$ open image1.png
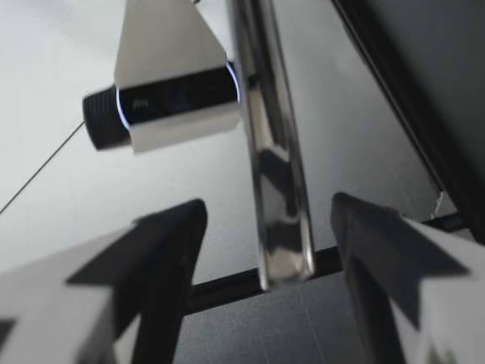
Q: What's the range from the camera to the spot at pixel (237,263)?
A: Close to 635 mm.
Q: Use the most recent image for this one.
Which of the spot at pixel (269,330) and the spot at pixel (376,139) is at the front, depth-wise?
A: The spot at pixel (269,330) is closest.
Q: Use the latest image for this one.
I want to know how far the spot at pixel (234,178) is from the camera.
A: Its depth is about 683 mm.
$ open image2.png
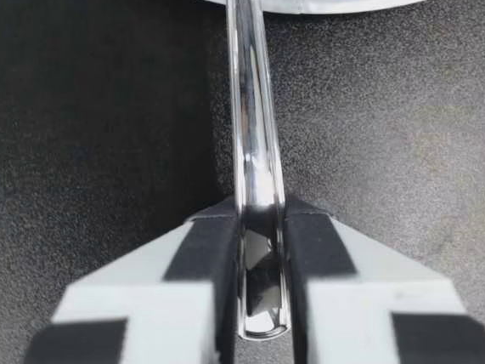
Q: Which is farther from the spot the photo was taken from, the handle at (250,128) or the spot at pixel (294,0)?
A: That's the spot at pixel (294,0).
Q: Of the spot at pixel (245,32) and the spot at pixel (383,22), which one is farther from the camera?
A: The more distant is the spot at pixel (383,22).
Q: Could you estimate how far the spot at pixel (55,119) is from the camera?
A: It's 168 mm away.
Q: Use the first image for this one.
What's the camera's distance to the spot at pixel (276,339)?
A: Roughly 573 mm from the viewpoint.
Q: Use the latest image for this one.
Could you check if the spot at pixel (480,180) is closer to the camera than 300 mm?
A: yes
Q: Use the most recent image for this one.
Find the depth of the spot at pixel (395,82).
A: The depth is 174 mm.
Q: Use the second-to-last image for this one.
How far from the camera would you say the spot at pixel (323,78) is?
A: I'd estimate 729 mm.
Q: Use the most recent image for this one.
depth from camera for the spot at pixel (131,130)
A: It's about 170 mm away.
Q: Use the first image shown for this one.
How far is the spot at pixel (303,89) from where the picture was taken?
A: Somewhere near 730 mm.
